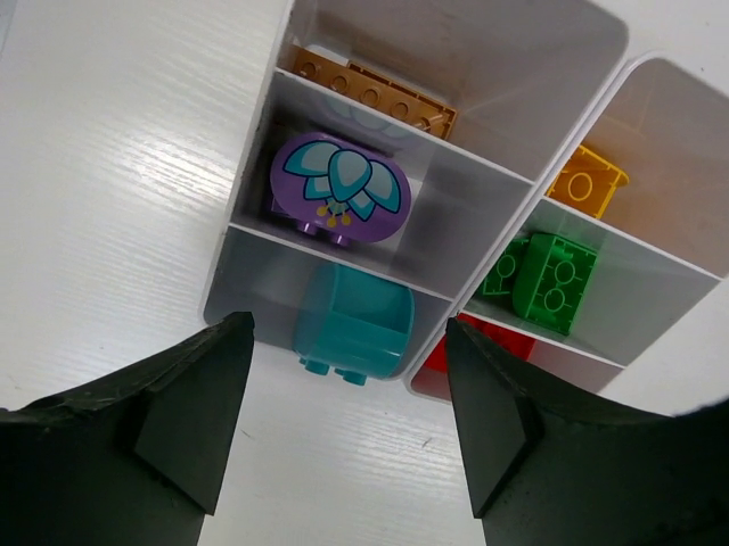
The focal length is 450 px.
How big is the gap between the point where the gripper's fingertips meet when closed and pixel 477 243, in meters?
0.063

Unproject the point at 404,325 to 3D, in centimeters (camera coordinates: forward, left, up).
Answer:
(16.4, -1.5, -1.8)

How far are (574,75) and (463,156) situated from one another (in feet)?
0.148

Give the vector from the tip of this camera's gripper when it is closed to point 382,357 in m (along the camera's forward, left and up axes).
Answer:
(0.013, -0.012, -0.013)

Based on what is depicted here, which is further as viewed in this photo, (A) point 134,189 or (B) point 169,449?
(A) point 134,189

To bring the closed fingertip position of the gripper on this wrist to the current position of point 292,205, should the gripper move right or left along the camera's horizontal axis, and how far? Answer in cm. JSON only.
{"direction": "left", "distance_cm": 2.5}

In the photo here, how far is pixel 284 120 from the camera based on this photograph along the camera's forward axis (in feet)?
0.656

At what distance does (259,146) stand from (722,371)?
14.93 inches

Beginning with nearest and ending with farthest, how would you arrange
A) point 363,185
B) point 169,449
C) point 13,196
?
point 169,449
point 363,185
point 13,196

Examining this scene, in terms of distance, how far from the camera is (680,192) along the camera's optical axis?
0.666 feet

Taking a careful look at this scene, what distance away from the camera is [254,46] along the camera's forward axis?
0.228 metres

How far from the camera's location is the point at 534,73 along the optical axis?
165mm

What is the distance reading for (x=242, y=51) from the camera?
227 millimetres

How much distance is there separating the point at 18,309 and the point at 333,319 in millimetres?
185

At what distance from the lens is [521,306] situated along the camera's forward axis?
0.793ft

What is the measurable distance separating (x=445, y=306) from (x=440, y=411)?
0.138 m

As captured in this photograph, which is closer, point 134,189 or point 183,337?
point 134,189

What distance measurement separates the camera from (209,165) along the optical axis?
23.5 centimetres

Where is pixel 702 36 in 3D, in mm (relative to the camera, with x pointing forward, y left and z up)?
(279, -213, 151)

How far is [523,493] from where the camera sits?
0.076 m

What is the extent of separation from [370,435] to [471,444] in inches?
7.43

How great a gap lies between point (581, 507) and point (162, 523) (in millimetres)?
76

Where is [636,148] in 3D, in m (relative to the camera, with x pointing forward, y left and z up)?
(0.200, -0.123, 0.058)

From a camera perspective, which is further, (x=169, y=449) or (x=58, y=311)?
(x=58, y=311)

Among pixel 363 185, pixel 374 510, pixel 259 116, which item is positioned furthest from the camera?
pixel 374 510

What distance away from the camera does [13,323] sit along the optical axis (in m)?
0.232

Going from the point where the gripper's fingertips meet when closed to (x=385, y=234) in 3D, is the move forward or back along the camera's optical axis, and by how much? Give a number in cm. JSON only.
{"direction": "forward", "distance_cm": 5.3}
